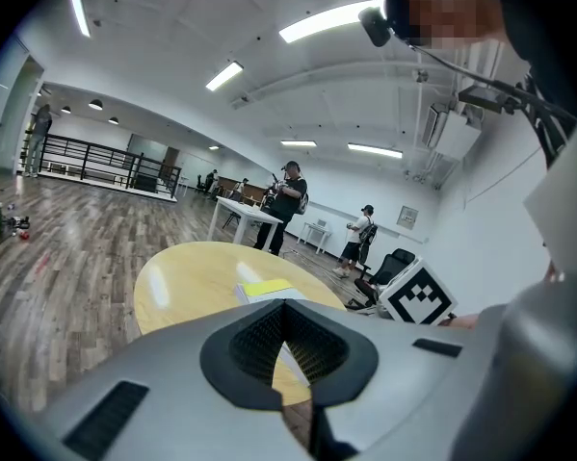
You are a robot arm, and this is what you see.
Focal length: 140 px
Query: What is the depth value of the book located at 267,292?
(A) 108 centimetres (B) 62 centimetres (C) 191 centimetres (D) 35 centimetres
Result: (D)
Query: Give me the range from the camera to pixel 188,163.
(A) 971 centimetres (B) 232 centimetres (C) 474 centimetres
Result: (C)
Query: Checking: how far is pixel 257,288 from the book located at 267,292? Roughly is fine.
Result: 3 centimetres.
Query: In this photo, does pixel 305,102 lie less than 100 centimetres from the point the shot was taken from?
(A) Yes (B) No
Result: (B)
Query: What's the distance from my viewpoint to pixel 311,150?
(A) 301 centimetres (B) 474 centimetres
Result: (B)
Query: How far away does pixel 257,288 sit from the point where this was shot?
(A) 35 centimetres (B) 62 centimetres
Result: (A)
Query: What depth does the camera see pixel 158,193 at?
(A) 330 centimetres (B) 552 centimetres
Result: (A)
